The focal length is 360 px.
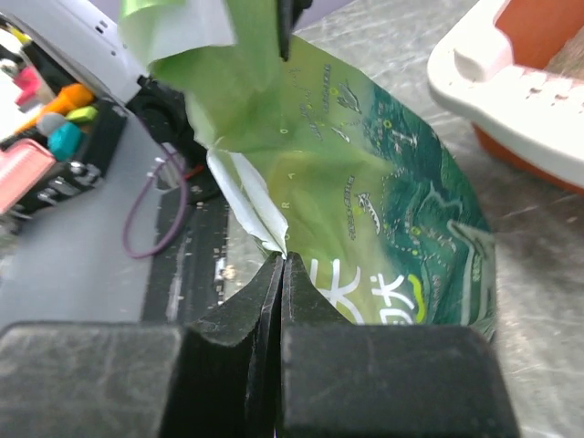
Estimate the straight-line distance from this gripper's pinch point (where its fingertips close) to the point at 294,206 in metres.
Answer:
0.025

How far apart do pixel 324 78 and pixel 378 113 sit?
0.146ft

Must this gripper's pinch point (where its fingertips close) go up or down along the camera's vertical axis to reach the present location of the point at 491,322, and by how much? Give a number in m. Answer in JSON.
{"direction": "down", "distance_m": 0.056}

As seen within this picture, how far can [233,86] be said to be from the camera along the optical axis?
0.449 feet

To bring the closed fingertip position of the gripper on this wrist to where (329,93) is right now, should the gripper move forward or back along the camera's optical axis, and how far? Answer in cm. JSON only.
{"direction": "forward", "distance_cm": 5.3}

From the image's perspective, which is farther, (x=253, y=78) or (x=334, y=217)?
(x=334, y=217)

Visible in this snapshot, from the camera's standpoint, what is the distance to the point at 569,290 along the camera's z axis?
0.843 feet

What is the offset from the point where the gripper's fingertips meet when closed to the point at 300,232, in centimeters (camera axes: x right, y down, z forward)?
(0.6, -1.2, 0.7)

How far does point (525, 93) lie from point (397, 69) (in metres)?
0.272

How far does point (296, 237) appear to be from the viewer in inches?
6.01

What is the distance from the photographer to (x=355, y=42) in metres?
0.556

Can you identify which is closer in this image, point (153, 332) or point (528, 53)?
point (153, 332)

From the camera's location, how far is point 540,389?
235 mm

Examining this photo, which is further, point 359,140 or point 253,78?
point 359,140

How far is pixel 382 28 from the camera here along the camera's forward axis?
21.37 inches

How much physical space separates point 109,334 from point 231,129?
0.119m

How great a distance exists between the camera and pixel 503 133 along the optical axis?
0.231 metres

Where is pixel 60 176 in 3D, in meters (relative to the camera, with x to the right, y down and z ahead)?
(-0.425, -0.073, 0.634)

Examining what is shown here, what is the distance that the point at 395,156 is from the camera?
218mm

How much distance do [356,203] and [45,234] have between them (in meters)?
0.693

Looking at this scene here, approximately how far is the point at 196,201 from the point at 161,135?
0.099 m

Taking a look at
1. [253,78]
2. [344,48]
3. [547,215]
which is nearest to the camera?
[253,78]

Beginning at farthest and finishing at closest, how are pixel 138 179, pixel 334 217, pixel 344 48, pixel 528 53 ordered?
pixel 138 179 → pixel 344 48 → pixel 528 53 → pixel 334 217

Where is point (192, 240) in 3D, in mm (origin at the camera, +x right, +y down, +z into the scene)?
(-139, 30, 468)

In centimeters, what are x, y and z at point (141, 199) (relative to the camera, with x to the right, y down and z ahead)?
(-25.2, -2.9, 57.5)

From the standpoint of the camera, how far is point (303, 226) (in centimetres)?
15.8

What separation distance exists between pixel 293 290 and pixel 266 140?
0.079 meters
